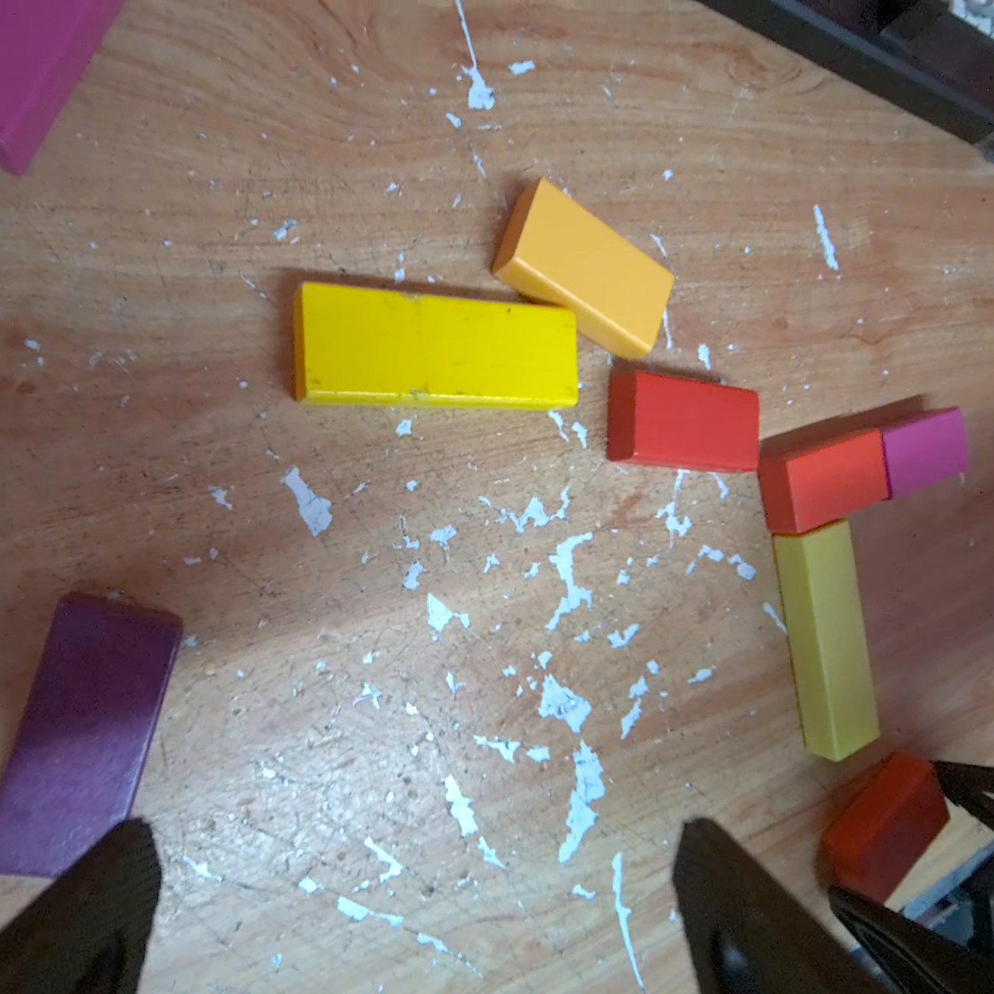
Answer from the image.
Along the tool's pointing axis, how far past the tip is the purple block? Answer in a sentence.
Looking down the gripper's axis, the fingertips are behind the purple block by 4.0 cm.
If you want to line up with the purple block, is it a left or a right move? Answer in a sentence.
The lateral correction needed for the purple block is to the left.
